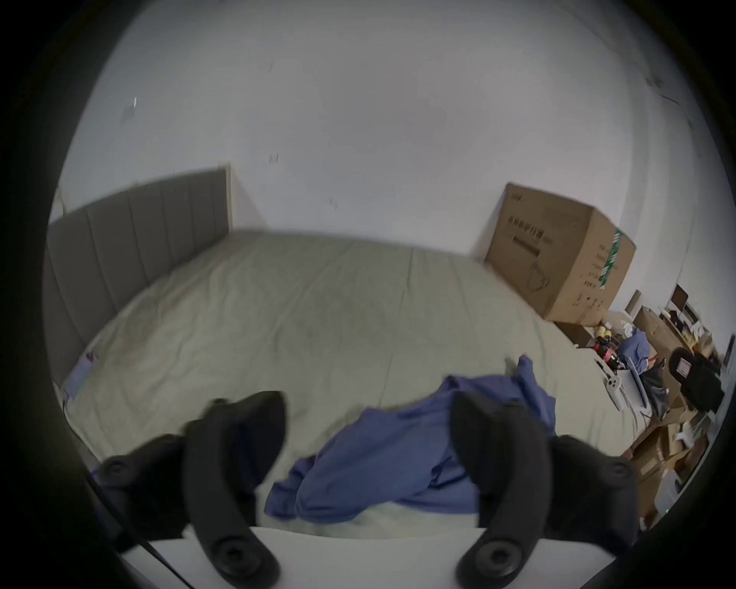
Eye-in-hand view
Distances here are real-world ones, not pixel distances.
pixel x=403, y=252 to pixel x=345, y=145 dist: 59.0 cm
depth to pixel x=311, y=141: 84.9 cm
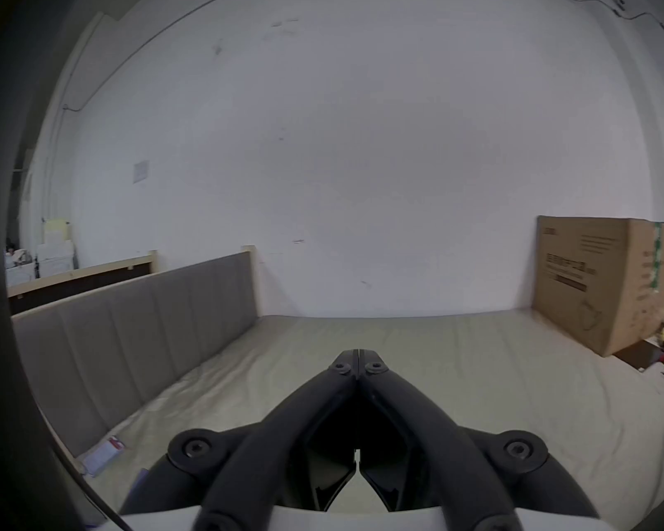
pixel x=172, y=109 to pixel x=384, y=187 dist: 161.5 cm
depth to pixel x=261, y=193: 116.1 cm
